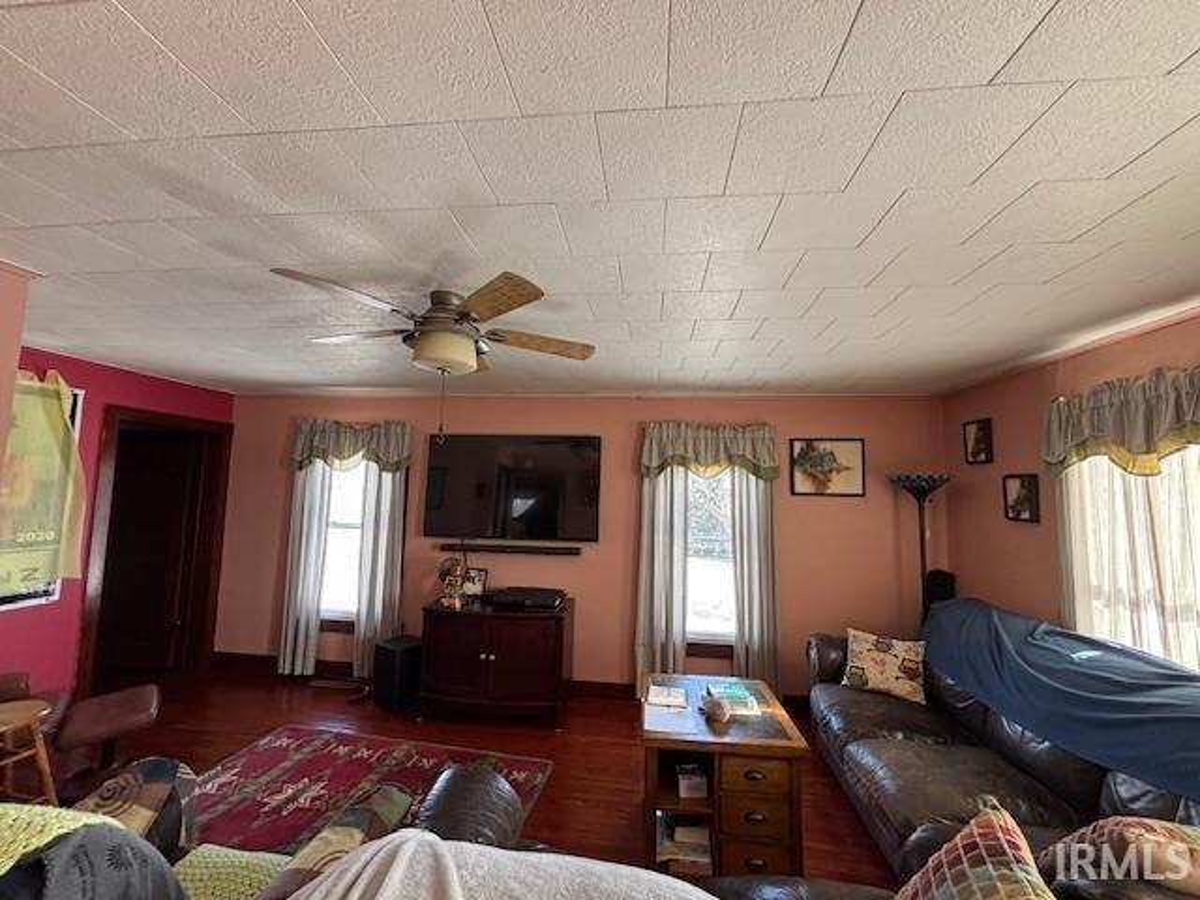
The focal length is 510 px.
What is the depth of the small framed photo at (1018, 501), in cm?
305.7
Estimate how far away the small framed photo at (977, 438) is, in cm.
346.1
